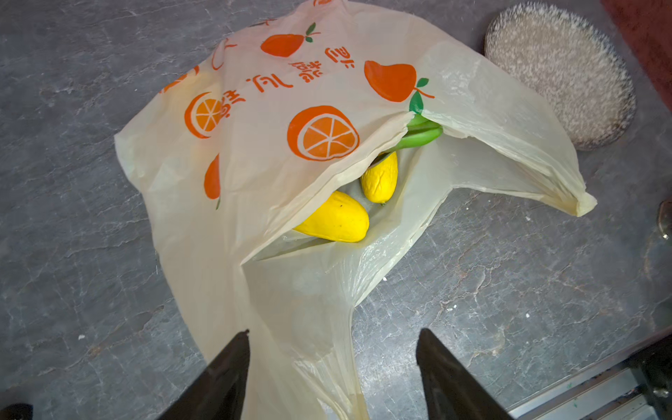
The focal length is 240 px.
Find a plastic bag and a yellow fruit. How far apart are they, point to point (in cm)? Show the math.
Plastic bag: pixel (271, 126), depth ≈ 17.9 cm
Yellow fruit: pixel (379, 178), depth ≈ 28.1 cm
Offset in the image plane ≈ 10.5 cm
Depth offset = 28.1 - 17.9 = 10.2 cm
Straight-line distance = sqrt(offset in the image plane^2 + depth offset^2) = sqrt(10.5^2 + 10.2^2) = 14.6 cm
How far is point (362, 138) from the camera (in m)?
0.169
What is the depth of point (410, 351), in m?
0.278
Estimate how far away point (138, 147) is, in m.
0.217
